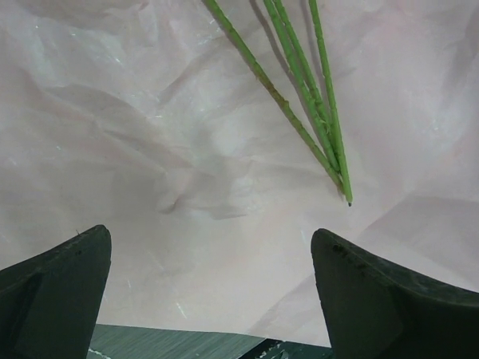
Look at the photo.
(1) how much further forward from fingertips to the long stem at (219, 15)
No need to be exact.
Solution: 15 cm
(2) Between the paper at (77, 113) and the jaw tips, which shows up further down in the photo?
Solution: the jaw tips
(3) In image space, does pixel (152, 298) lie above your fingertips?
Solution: no
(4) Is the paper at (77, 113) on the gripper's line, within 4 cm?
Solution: no
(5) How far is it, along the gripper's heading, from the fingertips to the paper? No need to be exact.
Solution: 9 cm
